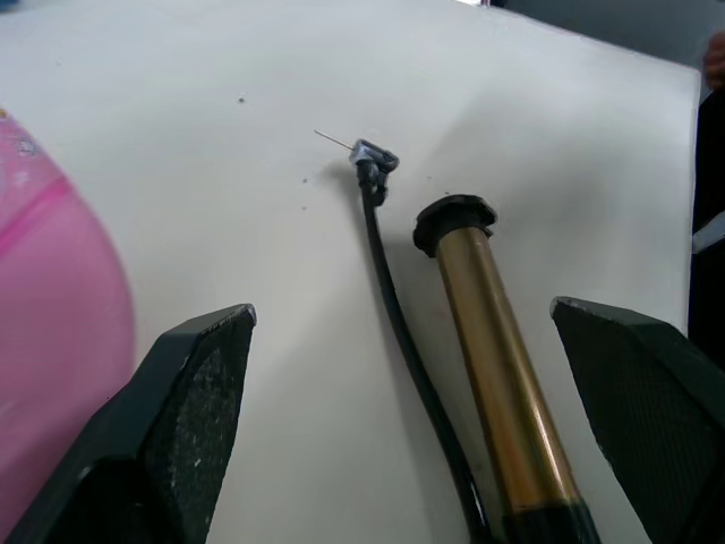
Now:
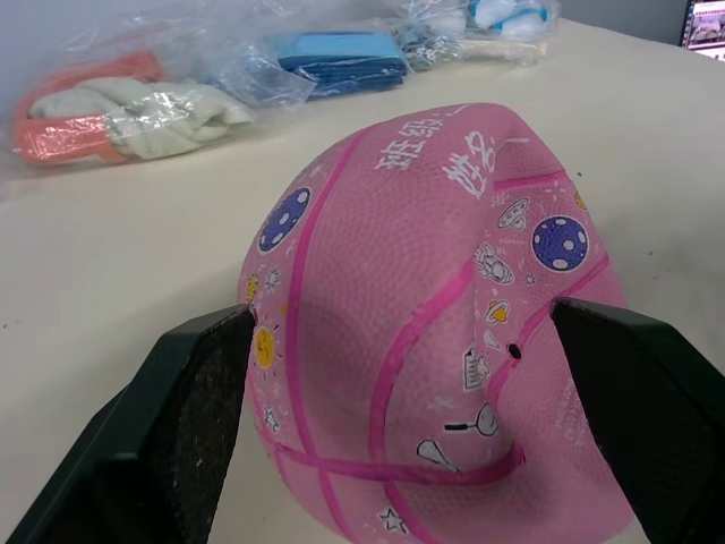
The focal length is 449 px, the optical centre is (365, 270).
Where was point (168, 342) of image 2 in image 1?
on the gripper
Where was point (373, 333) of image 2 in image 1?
out of view
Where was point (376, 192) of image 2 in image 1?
out of view
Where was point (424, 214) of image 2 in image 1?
out of view
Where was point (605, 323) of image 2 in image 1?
on the gripper
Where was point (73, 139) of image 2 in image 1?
out of view
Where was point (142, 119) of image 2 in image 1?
out of view
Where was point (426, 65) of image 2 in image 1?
out of view
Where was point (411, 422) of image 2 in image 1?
out of view
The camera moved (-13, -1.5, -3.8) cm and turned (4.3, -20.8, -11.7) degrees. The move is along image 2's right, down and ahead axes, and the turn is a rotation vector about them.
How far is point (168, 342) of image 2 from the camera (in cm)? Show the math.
In image 1: it moves with the camera, so can't triangulate
Depth ≈ 7.2 cm
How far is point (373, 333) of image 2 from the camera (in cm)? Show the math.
In image 1: out of view, so can't triangulate
Depth ≈ 10.0 cm
